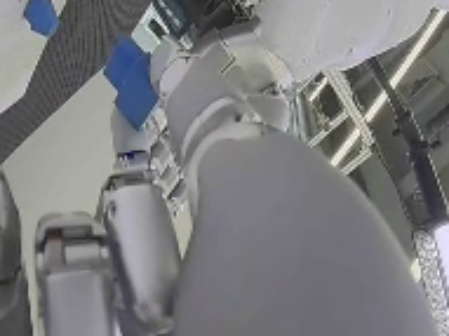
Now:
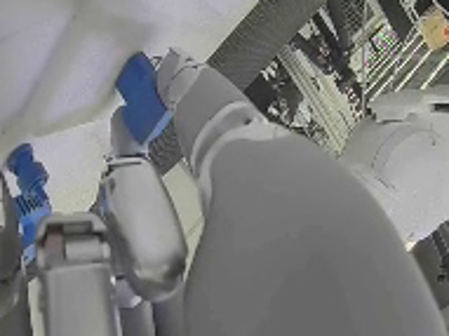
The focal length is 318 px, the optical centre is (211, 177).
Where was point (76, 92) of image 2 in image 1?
out of view
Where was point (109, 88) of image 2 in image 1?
out of view
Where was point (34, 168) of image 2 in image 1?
out of view
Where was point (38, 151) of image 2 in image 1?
out of view
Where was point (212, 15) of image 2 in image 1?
out of view
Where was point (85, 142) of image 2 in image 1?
out of view
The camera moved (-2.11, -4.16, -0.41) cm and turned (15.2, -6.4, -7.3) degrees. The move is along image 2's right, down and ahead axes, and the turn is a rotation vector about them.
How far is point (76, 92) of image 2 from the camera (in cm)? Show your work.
In image 1: out of view, so can't triangulate
Estimated depth: about 12.4 cm
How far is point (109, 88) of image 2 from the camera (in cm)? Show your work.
In image 1: out of view, so can't triangulate
Estimated depth: about 14.4 cm
